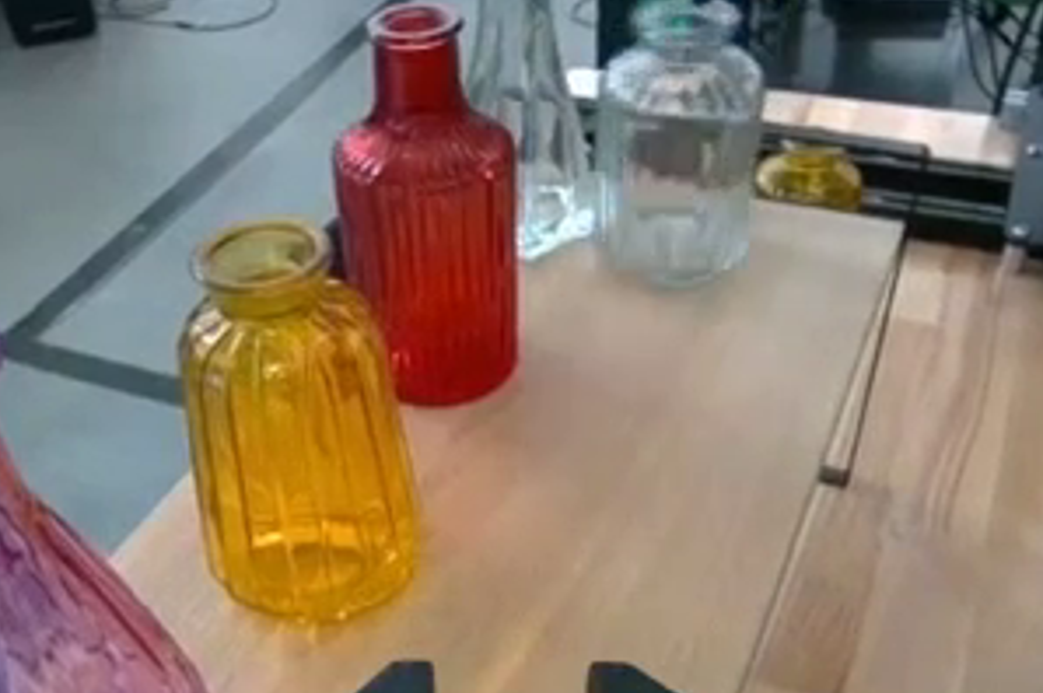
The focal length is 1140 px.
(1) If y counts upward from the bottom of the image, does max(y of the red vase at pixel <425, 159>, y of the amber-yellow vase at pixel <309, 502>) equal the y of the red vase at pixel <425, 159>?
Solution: Yes.
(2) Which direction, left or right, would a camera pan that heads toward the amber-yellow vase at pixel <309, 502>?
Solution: Left.
